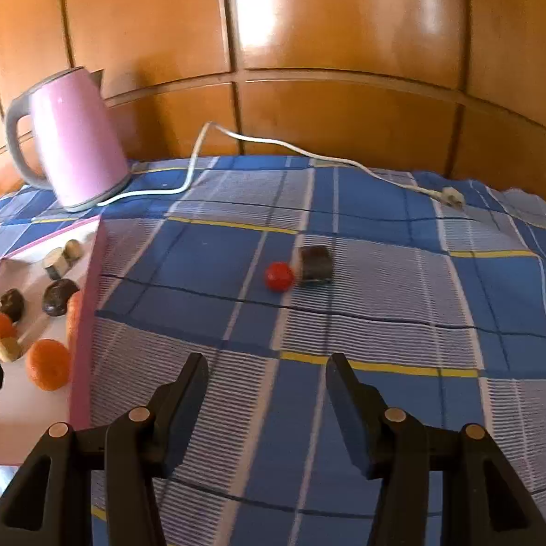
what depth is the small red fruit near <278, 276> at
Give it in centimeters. approximately 24.2 centimeters
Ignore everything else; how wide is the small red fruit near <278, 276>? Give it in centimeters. approximately 2.6 centimeters
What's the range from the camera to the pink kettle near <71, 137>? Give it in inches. approximately 12.5 inches
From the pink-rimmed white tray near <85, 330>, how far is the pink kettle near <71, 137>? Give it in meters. approximately 0.323 meters
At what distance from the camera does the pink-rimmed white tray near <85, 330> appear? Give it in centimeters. approximately 19.8 centimeters
